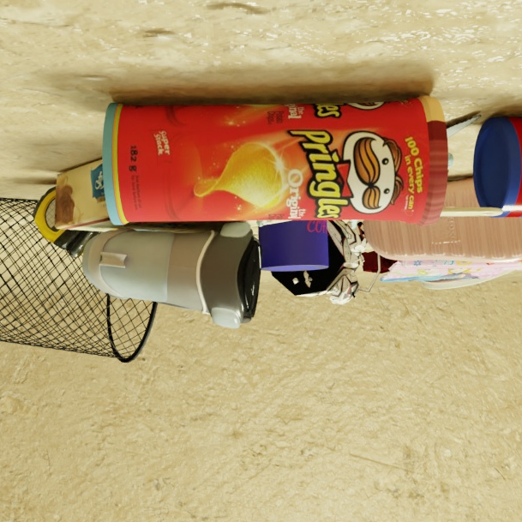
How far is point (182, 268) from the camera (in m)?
0.717
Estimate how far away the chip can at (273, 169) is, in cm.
52.3
